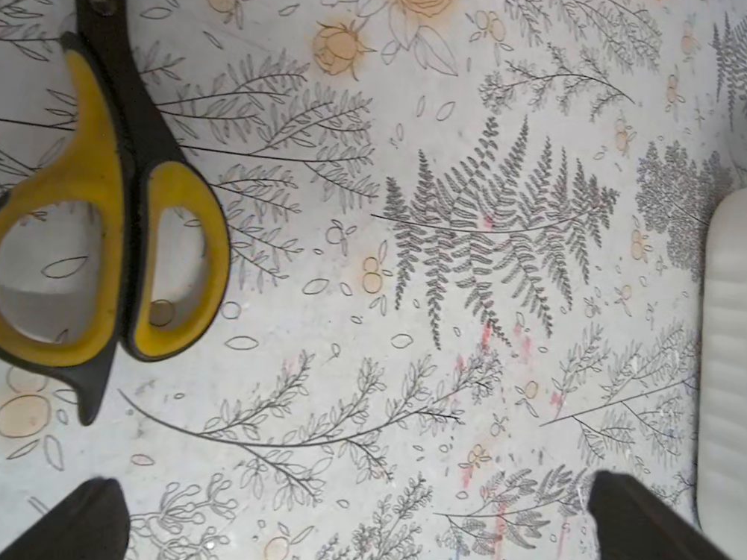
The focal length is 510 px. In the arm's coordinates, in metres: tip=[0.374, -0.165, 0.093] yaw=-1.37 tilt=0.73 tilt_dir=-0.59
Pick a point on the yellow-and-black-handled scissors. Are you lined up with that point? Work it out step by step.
Yellow-and-black-handled scissors: pixel (102, 226)
Going straight down, the gripper lands at: (213, 384)
Error right in the picture ≈ -0.034 m
Error up in the picture ≈ 0.049 m
Picture right, in the arm's axes = (cos(yaw), sin(yaw)) = (cos(-1.37), sin(-1.37)) = (0.199, -0.980)
Picture up, in the arm's axes = (-sin(yaw), cos(yaw)) = (0.980, 0.199)
Move = error right × picture right + error up × picture up = -0.034 × (0.199, -0.980) + 0.049 × (0.980, 0.199) = (0.041, 0.043) m
New position = tip + move = (0.374, -0.165) + (0.041, 0.043) = (0.415, -0.122) m
Length of the move = √(0.041² + 0.043²) = 0.059 m
Lined up (within 0.02 m)? 0.059 ≥ 0.02, so no
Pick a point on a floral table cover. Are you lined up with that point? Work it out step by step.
Floral table cover: pixel (397, 420)
Going straight down, the gripper lands at: (213, 384)
Error right in the picture ≈ 0.074 m
Error up in the picture ≈ -0.024 m
Picture right, in the arm's axes = (cos(yaw), sin(yaw)) = (cos(-1.37), sin(-1.37)) = (0.199, -0.980)
Picture up, in the arm's axes = (-sin(yaw), cos(yaw)) = (0.980, 0.199)
Move = error right × picture right + error up × picture up = 0.074 × (0.199, -0.980) + (-0.024) × (0.980, 0.199) = (-0.009, -0.077) m
New position = tip + move = (0.374, -0.165) + (-0.009, -0.077) = (0.365, -0.242) m
Length of the move = √((-0.009)² + (-0.077)²) = 0.078 m
Lined up (within 0.02 m)? 0.078 ≥ 0.02, so no
